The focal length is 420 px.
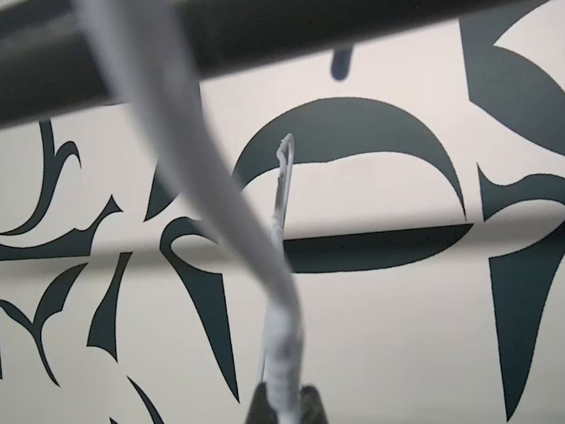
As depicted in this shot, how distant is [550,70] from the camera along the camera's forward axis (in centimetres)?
27.9

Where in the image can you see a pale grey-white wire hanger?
(134, 47)

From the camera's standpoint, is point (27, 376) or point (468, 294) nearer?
point (468, 294)

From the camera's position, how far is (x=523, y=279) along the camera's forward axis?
30.5cm

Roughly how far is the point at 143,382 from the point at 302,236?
231mm

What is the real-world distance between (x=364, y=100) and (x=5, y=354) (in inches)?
20.01

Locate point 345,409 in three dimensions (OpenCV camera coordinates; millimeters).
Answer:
(54, 154, 374)

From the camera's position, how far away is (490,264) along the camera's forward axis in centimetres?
31.2

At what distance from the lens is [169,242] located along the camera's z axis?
426 millimetres

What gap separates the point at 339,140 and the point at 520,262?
0.530 ft

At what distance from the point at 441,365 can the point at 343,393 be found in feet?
0.285

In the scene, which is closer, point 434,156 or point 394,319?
point 434,156

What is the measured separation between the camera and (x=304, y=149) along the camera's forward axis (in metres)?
0.359

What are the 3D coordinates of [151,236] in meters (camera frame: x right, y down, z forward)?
(-0.131, 0.020, 0.434)

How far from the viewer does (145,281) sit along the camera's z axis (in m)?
0.443

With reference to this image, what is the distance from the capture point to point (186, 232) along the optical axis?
416 mm

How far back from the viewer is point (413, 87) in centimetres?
31.7

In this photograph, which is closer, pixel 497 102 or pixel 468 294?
pixel 497 102
